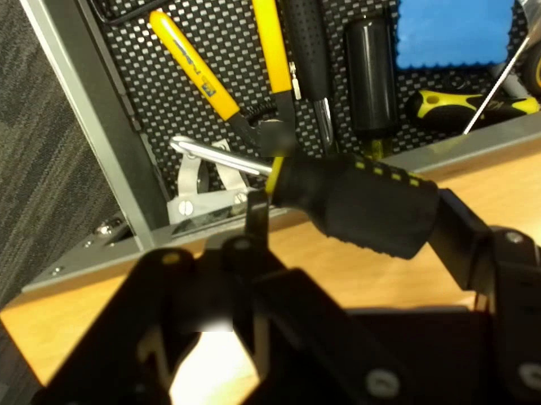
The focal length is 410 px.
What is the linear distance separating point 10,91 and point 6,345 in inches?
30.28

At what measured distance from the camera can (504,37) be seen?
0.734ft

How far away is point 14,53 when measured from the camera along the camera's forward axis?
1.009 meters

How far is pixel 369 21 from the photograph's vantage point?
0.791 feet

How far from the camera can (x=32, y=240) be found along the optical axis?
1173 mm

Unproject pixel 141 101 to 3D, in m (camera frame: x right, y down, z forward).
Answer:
(-0.088, -0.070, 0.287)

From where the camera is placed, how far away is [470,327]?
8.8 centimetres

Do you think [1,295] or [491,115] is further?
[1,295]

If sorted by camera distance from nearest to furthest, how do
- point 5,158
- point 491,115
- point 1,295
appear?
point 491,115 → point 5,158 → point 1,295

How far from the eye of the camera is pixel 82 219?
3.746ft

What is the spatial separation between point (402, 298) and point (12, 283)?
1314mm

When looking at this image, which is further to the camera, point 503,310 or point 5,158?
point 5,158

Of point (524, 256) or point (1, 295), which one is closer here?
point (524, 256)

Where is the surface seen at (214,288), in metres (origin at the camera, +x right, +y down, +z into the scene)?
(-0.015, 0.024, 0.115)

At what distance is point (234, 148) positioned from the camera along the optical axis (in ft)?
0.964

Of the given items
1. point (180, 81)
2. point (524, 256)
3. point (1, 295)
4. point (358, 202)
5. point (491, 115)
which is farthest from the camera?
point (1, 295)

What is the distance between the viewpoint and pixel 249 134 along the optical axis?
28.4cm

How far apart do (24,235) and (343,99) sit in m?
1.161

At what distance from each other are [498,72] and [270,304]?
0.237m

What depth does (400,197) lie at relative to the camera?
14.3cm

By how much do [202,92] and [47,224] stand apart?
41.37 inches

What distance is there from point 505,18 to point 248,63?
0.509 feet

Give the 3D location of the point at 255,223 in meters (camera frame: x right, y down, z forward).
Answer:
(-0.005, 0.007, 0.143)
